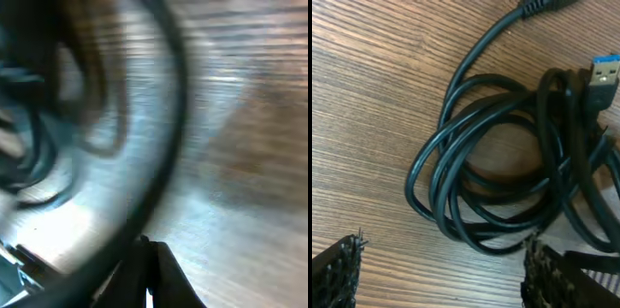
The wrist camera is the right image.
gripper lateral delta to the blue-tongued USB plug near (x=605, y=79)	right: 82 mm
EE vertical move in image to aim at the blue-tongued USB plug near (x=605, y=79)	up
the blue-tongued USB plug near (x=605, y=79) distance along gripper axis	75 mm
